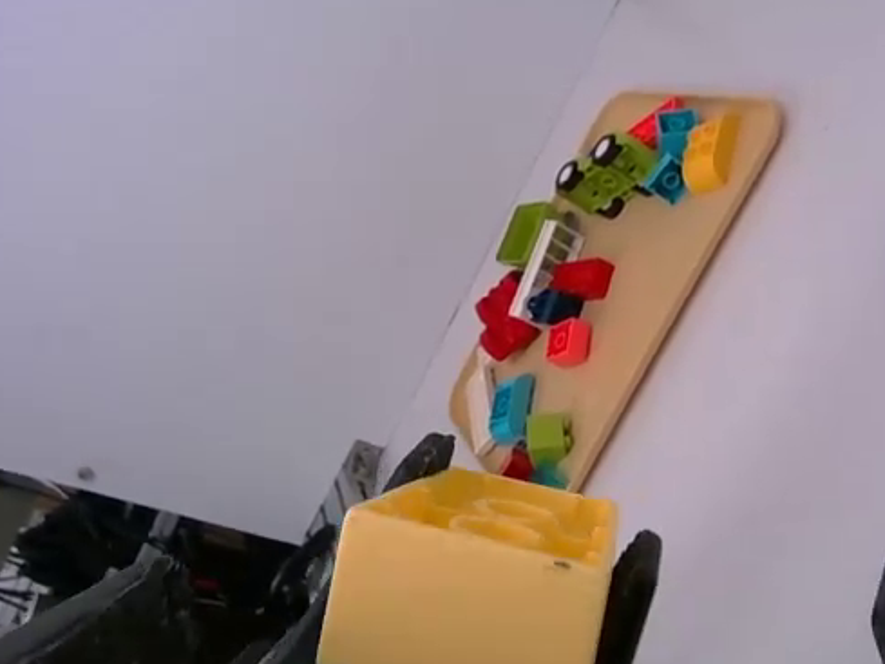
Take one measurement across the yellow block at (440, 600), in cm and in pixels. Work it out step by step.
Real size ≈ 3.0 cm
Opposite edges: (334, 579), (598, 631)
Apparent size = √((598 − 334)² + (631 − 579)²) = 269 px
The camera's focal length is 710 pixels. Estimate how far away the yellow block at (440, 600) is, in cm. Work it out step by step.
Depth = focal length × real size ÷ apparent size = 710 × 3.0 ÷ 269 = 7.9 cm
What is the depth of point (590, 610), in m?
0.076
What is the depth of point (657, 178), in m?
0.567
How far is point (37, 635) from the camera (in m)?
0.071
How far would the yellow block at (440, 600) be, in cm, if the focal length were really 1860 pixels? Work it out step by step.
Depth = focal length × real size ÷ apparent size = 1860 × 3.0 ÷ 269 = 20.7 cm
